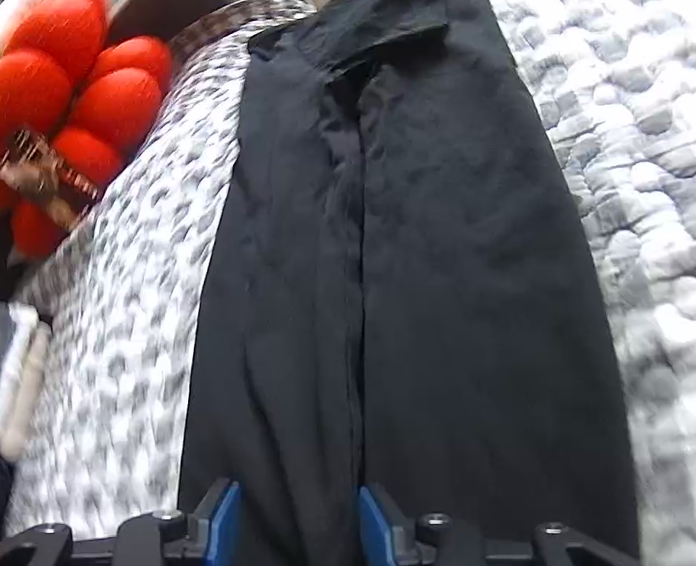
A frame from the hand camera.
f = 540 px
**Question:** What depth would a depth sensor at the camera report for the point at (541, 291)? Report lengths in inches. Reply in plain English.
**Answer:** About 6.8 inches from the camera.

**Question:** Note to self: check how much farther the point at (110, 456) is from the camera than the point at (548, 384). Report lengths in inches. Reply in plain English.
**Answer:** 5.7 inches farther.

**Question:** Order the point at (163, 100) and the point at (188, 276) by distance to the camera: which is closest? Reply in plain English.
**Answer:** The point at (188, 276) is closer to the camera.

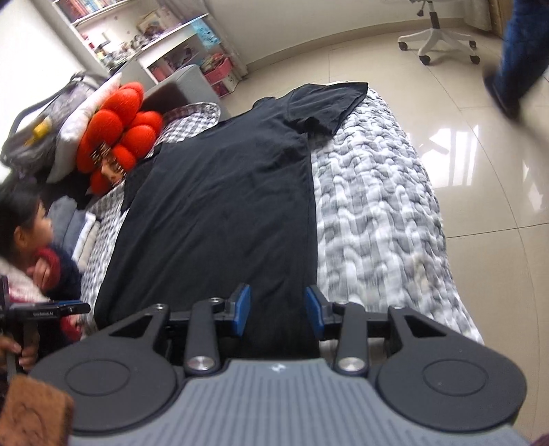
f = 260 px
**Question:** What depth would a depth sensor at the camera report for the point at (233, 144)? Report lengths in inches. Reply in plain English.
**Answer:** About 17.4 inches from the camera.

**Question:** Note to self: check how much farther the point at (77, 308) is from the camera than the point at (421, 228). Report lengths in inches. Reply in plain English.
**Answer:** 4.3 inches farther.

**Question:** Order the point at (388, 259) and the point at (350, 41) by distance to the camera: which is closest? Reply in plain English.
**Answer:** The point at (388, 259) is closer to the camera.

